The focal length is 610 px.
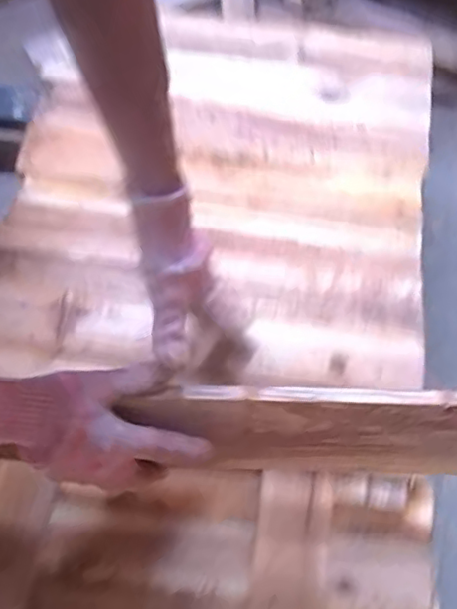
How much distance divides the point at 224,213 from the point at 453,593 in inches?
23.07

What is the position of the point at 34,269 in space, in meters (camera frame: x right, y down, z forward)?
(-0.211, -0.037, 0.674)

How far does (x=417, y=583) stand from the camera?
1.921 feet

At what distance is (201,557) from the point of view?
1.946 ft

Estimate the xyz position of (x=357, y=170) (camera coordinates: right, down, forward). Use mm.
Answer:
(155, -161, 744)

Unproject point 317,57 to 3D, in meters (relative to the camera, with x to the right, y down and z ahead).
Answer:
(0.117, -0.324, 0.815)

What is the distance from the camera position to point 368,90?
2.596ft

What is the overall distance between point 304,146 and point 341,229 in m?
0.121

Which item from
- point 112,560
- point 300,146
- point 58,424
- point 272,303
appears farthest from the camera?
point 300,146

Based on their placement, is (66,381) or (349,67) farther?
(349,67)

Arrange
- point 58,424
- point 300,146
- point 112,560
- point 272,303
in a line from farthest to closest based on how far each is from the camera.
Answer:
point 300,146, point 272,303, point 112,560, point 58,424

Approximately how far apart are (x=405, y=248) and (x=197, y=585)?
417 mm

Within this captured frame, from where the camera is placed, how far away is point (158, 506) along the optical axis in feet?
2.043

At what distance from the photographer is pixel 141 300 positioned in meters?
0.657

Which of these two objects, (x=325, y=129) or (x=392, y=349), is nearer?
(x=392, y=349)

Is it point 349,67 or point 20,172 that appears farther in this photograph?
point 349,67

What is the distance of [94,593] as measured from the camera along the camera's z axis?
57.7 centimetres

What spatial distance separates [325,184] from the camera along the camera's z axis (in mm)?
732

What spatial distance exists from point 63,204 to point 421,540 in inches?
20.70

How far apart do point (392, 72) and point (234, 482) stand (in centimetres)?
55.8

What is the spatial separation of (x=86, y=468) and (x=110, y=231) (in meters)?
0.294

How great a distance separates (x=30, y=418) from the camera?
0.453 meters

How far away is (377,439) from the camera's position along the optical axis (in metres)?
0.485
